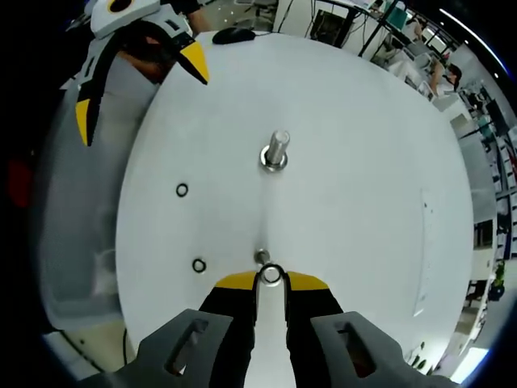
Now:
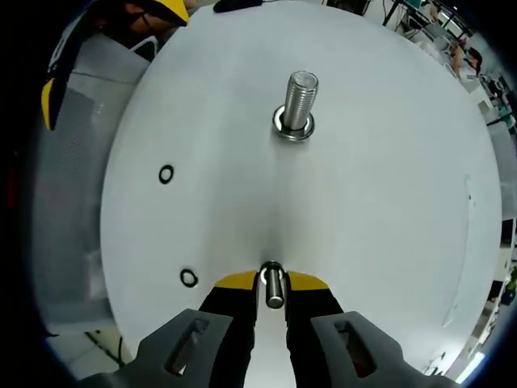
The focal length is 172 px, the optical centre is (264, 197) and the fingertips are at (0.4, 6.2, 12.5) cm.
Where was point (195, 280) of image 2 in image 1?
[204, 267]
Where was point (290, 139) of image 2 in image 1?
[271, 170]
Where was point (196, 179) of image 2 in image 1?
[205, 195]
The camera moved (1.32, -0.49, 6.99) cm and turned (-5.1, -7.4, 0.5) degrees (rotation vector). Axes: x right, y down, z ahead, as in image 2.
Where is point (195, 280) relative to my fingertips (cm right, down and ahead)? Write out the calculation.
In image 1: (204, 267)
Lens distortion: large, but it has little effect on this depth
Corrected for the turn = (204, 267) rotated by (5.1, 7.4, -0.5) degrees = (230, 248)
Parallax in x = 230 - 195 = 35 px
Pixels from centre = 230 - 264 = -34 px
Depth = (focal length * move right - pixels from centre * move ahead) / parallax = (172 * 1.32 - (-34) * 6.99) / 35 = (227.04 - (-237.66)) / 35 = 464.7 / 35 = 13.3 cm
Right of the camera ~ -6.2 cm
Down from the camera ~ 7.4 cm
From the fingertips = (right, down, depth) - fingertips = (-6.2, 7.4, 13.3) - (0.4, 6.2, 12.5) = (-6.6, 1.2, 0.8) cm
Would the fingertips close on that exact spot? no
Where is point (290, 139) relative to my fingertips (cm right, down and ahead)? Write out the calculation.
In image 1: (271, 170)
Lens distortion: too large to triangulate
Depth by eye ~ 13.4 cm
Right of the camera ~ 2.1 cm
Down from the camera ~ -4.8 cm
From the fingertips = (right, down, depth) - fingertips = (2.1, -4.8, 13.4) - (0.4, 6.2, 12.5) = (1.7, -11.0, 0.9) cm
Would the fingertips close on that exact spot? no
